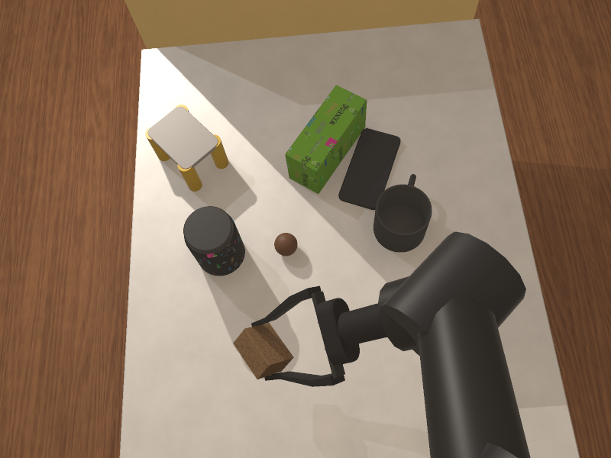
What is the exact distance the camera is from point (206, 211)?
92.8cm

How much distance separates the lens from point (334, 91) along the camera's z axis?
3.398 ft

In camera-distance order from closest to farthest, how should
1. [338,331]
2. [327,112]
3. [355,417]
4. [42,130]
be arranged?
[338,331], [355,417], [327,112], [42,130]

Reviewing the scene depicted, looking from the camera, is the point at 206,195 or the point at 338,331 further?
the point at 206,195

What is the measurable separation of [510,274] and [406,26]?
740mm

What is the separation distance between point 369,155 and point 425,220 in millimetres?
166

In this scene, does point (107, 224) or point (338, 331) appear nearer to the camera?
point (338, 331)

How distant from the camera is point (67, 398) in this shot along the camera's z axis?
1612mm

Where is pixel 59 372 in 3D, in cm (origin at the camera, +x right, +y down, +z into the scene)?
(-68.4, 39.9, 164.0)

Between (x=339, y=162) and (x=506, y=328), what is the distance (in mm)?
404

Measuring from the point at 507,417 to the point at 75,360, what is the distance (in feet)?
4.695

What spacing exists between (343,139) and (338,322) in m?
0.404

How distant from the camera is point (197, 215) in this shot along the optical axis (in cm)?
92.6

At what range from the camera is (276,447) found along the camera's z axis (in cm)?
89.8

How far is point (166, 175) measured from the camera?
3.581 ft

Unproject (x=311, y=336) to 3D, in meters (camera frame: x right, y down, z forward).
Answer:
(0.011, 0.175, 0.961)

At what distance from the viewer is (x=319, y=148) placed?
0.993m

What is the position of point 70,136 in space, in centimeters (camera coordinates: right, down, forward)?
(-77.3, -30.5, 193.9)

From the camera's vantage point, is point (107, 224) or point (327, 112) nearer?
point (327, 112)

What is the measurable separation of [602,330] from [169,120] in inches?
50.18

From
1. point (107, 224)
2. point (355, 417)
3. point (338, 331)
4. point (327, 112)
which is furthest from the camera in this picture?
point (107, 224)

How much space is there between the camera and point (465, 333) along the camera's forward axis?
0.560 meters

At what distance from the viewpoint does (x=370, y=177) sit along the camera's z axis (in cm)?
105.7
